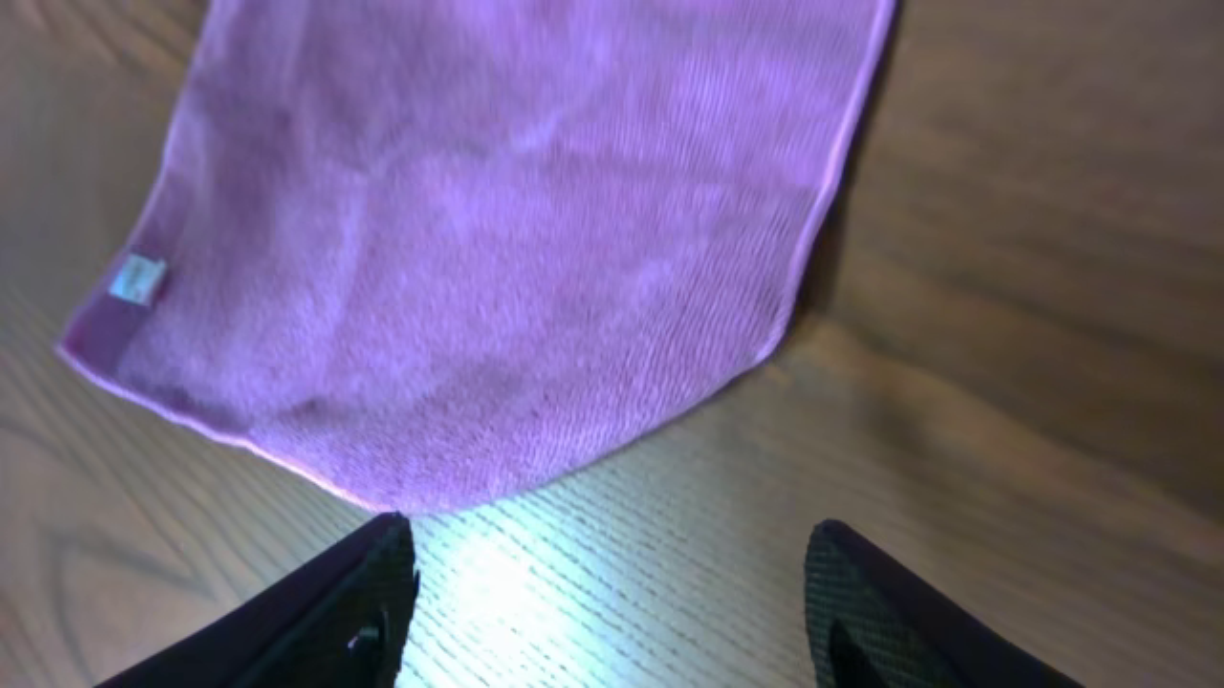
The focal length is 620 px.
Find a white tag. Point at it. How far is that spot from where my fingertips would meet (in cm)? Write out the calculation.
Where the fingertips would meet: at (605, 569), depth ≈ 9.5 cm
White tag: at (134, 287), depth ≈ 28.5 cm
Forward = object depth - fingertip depth = 28.5 - 9.5 = 19.0 cm
Right of the fingertips ≈ -21.8 cm
Down from the fingertips ≈ -6.0 cm
Total distance = √(forward² + right² + down²) = √(19.0² + (-21.8)² + (-6.0)²) = 29.5 cm
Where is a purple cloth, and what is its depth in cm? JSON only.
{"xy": [490, 199], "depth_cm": 22.9}
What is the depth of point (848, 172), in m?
0.19
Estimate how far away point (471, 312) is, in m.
0.23
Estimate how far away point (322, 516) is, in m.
0.24
